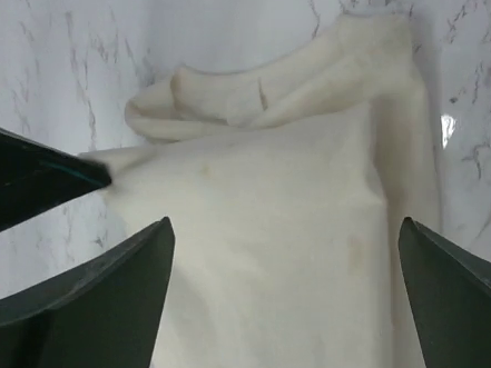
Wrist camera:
How far is the cream fabric at (x=242, y=230) from where the fingertips are?
Answer:
approx. 11.4 cm
